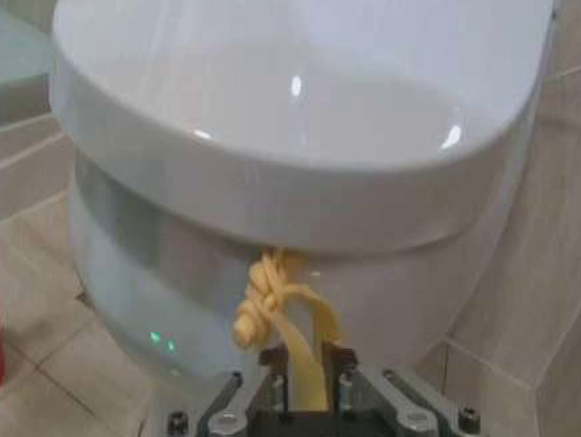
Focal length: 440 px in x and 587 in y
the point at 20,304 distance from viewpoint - 60.5 cm
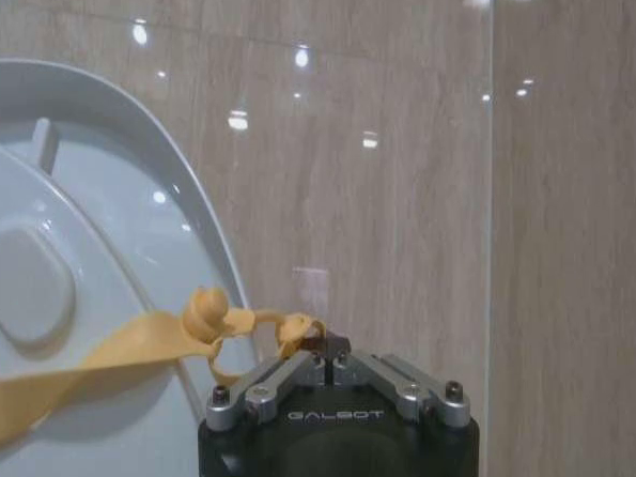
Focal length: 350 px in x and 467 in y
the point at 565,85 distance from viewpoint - 42.3 cm
